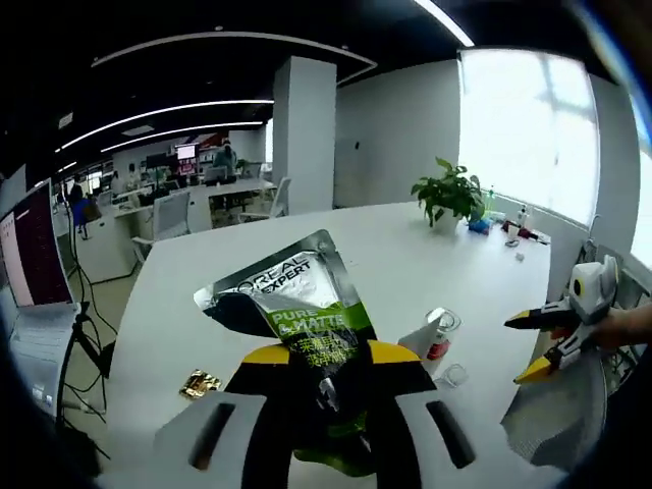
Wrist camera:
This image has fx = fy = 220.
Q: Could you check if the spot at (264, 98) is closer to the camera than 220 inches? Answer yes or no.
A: Yes.
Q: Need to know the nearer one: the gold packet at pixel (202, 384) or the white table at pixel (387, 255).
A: The gold packet is closer.
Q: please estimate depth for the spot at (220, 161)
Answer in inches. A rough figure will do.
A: It's about 144 inches away.
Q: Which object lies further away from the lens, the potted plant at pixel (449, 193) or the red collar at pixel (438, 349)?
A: It would be the potted plant.
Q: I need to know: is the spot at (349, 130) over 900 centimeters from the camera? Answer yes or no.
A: No.
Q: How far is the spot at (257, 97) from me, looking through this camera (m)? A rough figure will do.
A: 3.96 meters or so.
